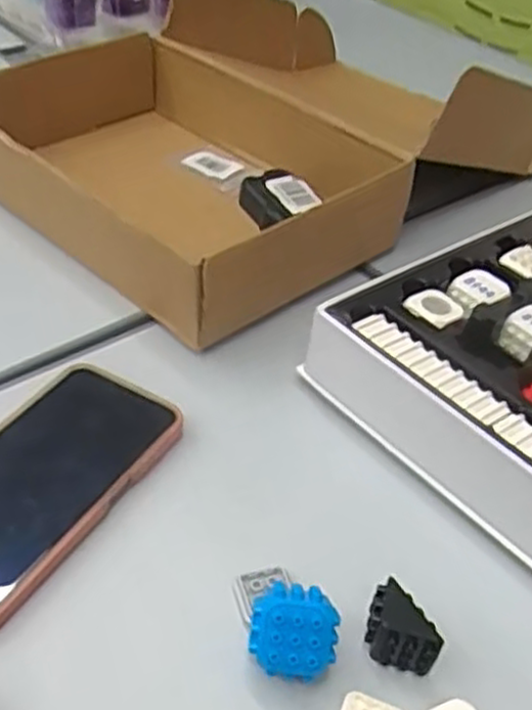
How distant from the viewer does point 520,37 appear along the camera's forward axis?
44.32 inches

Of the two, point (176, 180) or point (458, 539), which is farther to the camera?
point (176, 180)

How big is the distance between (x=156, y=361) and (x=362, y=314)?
133 mm

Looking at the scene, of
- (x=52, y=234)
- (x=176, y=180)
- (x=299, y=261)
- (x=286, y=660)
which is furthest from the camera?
(x=176, y=180)

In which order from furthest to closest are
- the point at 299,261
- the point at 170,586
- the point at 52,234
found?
the point at 52,234, the point at 299,261, the point at 170,586

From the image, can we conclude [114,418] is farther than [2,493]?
Yes

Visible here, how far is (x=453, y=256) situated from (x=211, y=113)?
0.960 feet

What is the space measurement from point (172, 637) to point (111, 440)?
117mm

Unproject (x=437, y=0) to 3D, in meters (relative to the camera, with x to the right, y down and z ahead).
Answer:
(0.244, -0.505, 1.144)

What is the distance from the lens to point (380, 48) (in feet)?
3.335

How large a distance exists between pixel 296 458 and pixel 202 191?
0.949 ft

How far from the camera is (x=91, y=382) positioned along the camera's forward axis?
447 mm

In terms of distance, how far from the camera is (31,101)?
2.222ft

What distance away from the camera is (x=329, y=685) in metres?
0.328

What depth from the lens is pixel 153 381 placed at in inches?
18.41

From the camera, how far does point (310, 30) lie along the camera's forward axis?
836mm

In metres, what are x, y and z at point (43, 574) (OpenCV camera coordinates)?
(-0.107, 0.105, 0.354)

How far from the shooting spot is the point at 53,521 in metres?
0.368

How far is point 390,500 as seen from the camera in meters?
0.415

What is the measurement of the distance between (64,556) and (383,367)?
0.646 ft

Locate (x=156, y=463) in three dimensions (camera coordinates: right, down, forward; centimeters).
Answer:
(-6.1, 6.0, 41.6)

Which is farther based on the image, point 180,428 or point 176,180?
point 176,180

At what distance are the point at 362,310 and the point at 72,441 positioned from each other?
183 millimetres
